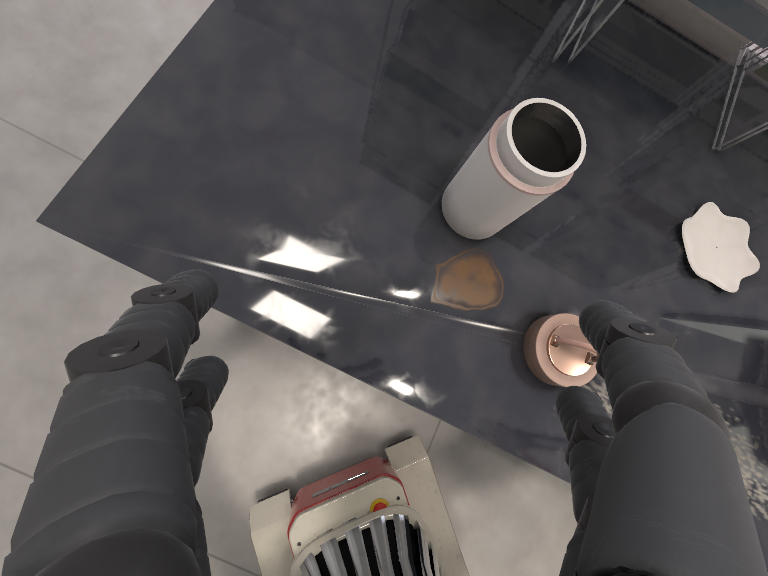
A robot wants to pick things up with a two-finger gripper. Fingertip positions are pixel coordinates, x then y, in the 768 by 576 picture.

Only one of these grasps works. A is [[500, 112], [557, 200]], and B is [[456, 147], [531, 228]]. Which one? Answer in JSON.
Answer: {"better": "A", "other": "slips"}

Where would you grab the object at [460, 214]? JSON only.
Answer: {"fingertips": [[485, 122], [560, 198]]}

